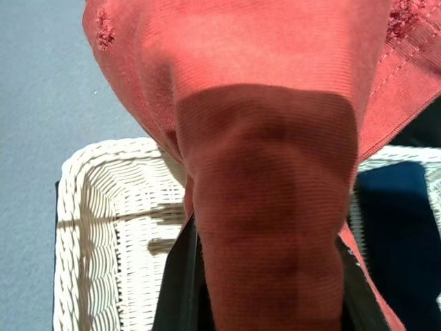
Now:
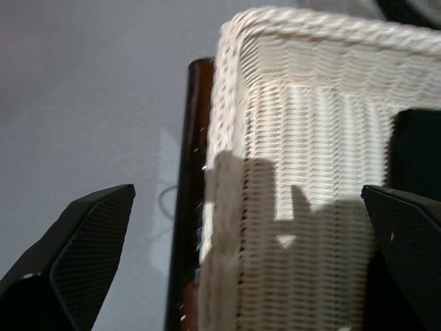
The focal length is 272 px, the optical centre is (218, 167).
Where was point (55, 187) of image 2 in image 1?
out of view
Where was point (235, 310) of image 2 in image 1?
out of view
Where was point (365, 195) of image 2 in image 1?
on the gripper
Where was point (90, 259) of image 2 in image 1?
on the gripper
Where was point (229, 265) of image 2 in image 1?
out of view
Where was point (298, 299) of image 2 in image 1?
out of view
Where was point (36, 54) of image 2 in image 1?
out of view
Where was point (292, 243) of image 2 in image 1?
out of view
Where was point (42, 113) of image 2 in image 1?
out of view
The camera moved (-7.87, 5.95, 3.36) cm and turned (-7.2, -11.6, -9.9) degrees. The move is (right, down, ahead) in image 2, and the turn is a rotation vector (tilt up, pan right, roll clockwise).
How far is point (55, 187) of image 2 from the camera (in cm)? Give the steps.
Match in image 1: out of view, so can't triangulate
Depth ~ 63.0 cm
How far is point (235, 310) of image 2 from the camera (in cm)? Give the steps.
Match in image 1: out of view, so can't triangulate
Depth ~ 21.3 cm
